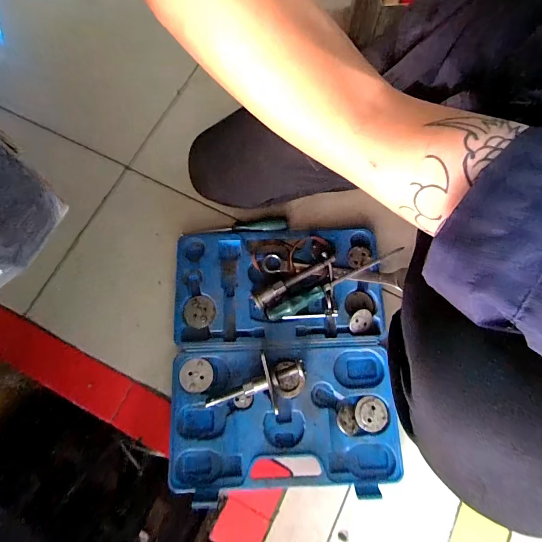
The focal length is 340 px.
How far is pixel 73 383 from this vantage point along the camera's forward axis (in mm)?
560

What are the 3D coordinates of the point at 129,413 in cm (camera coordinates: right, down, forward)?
(-22.7, 22.8, 54.3)

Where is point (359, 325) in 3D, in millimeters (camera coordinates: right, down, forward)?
(143, 87, 545)

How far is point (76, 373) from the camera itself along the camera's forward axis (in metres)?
0.58

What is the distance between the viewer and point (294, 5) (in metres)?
0.20

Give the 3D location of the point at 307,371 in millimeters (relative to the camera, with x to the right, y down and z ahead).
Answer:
(57, 155, 525)

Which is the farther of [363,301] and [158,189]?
[158,189]

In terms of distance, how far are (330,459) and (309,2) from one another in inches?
20.23

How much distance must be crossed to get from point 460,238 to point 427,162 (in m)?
0.05

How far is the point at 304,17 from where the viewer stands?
200 millimetres

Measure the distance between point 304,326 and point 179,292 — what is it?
0.21m

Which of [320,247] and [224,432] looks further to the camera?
[320,247]

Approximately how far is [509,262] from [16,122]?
883mm

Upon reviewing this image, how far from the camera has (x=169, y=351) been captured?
0.58m

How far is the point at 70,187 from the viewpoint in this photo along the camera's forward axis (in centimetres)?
63.1

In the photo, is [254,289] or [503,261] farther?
[254,289]

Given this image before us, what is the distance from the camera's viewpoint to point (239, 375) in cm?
51.6

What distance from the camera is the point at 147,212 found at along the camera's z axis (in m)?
0.63

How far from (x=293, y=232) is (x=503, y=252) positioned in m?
0.45

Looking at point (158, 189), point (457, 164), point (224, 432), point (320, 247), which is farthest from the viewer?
point (158, 189)

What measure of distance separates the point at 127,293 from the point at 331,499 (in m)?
0.50

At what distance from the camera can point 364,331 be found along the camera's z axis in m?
0.55

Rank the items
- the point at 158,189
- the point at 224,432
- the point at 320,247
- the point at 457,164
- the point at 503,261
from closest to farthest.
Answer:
the point at 503,261 < the point at 457,164 < the point at 224,432 < the point at 320,247 < the point at 158,189
